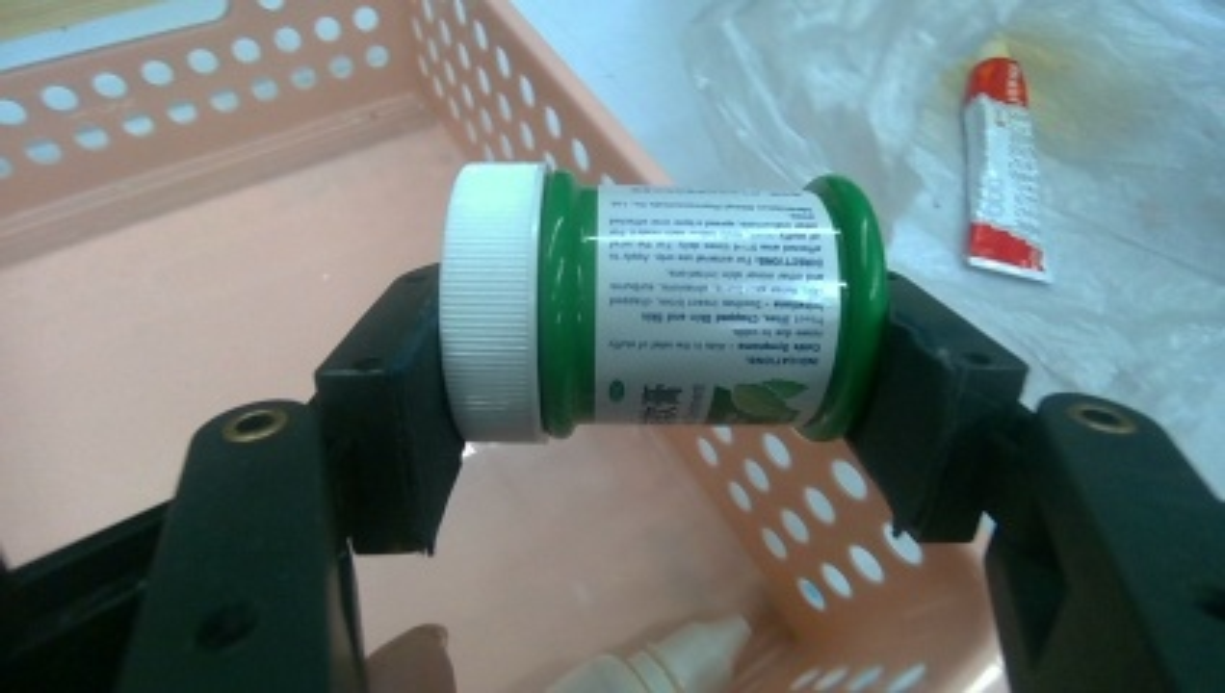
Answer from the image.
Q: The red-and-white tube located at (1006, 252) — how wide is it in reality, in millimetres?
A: About 27mm
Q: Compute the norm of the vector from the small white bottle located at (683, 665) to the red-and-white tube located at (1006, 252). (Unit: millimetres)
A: About 202mm
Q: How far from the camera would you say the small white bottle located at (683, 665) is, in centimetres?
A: About 14.5cm
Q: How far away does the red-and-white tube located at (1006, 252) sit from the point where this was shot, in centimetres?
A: About 24.4cm
